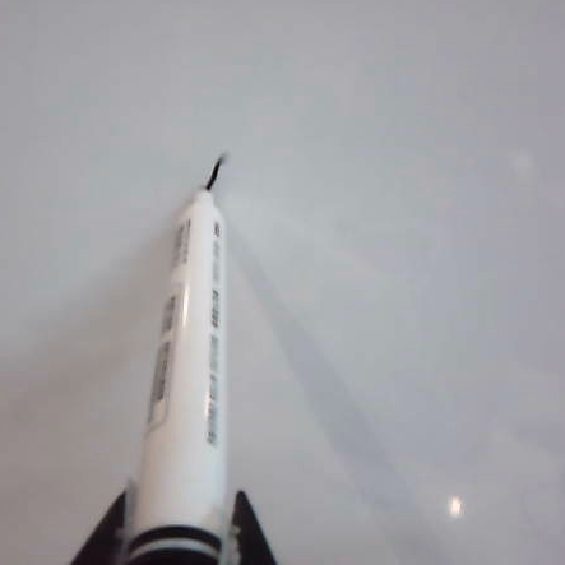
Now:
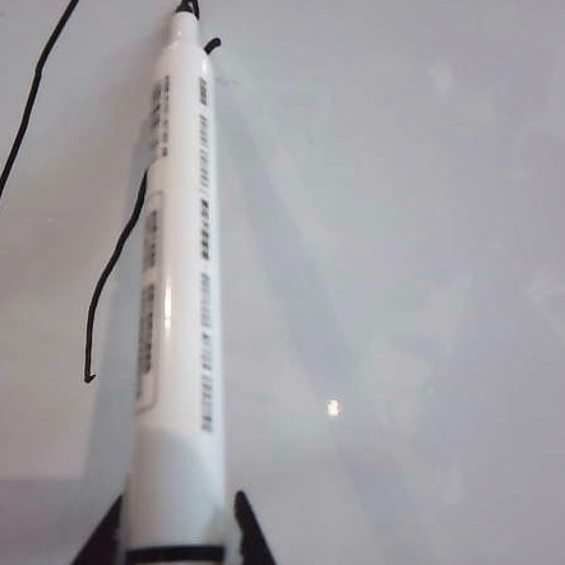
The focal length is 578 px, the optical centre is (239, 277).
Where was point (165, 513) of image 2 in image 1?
moved
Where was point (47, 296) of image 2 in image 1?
hidden
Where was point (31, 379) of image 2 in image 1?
hidden
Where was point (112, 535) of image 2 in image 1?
on the gripper
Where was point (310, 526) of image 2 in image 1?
out of view
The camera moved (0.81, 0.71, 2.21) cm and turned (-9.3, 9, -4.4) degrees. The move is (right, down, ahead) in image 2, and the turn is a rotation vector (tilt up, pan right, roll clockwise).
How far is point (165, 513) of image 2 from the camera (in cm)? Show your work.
In image 1: it moved, so can't triangulate
Depth ≈ 8.3 cm
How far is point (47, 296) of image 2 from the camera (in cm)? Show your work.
In image 1: hidden, so can't triangulate
Depth ≈ 18.5 cm
